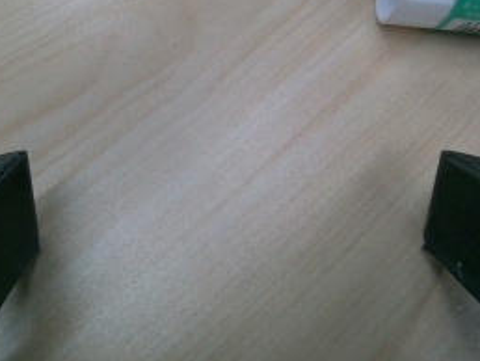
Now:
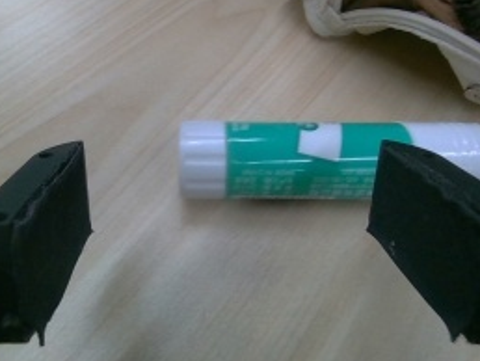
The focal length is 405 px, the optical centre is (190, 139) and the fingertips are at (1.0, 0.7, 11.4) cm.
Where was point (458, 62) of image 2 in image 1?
out of view
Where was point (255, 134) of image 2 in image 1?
out of view
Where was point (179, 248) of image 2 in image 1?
[380, 73]
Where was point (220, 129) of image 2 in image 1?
out of view
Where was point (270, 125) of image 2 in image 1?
out of view
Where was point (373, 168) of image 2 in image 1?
out of view
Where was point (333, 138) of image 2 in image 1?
out of view
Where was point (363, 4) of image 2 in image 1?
out of view
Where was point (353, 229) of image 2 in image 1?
out of view
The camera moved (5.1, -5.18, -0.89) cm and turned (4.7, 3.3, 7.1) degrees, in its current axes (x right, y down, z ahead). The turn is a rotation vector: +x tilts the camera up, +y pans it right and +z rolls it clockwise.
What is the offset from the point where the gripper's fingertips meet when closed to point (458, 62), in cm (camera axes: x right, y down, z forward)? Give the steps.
Same point in image 1: out of view, so can't triangulate
Estimated depth ~ 13.9 cm
Right of the camera = (x - centre x) * depth / focal length = (458 - 190) * 13.9 / 405 = 9.2 cm
Down from the camera = (y - centre y) * depth / focal length = (62 - 139) * 13.9 / 405 = -2.6 cm
Offset = (right, down, depth) - fingertips = (9.2, -2.6, 13.9) - (1.0, 0.7, 11.4) = (8.2, -3.3, 2.5) cm
Would closing now pinch that exact spot? no
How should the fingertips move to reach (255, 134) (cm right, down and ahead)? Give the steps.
Same point in image 1: out of view, so can't triangulate
Estimated depth ~ 12.7 cm
Right of the camera = (x - centre x) * depth / focal length = (255 - 190) * 12.7 / 405 = 2.0 cm
Down from the camera = (y - centre y) * depth / focal length = (134 - 139) * 12.7 / 405 = -0.2 cm
Offset = (right, down, depth) - fingertips = (2.0, -0.2, 12.7) - (1.0, 0.7, 11.4) = (1.0, -0.9, 1.3) cm
Would closing now pinch that exact spot? no
